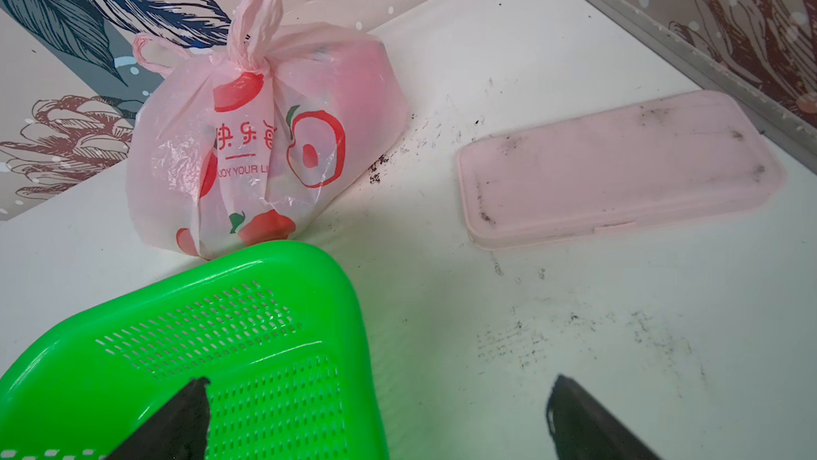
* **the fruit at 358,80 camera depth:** 12.6 inches.
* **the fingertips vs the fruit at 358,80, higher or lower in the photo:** Lower.
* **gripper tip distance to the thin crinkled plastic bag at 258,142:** 9.3 inches.
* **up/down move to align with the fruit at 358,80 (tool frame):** 1.0 inches up.
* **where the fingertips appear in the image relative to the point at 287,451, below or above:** Above.
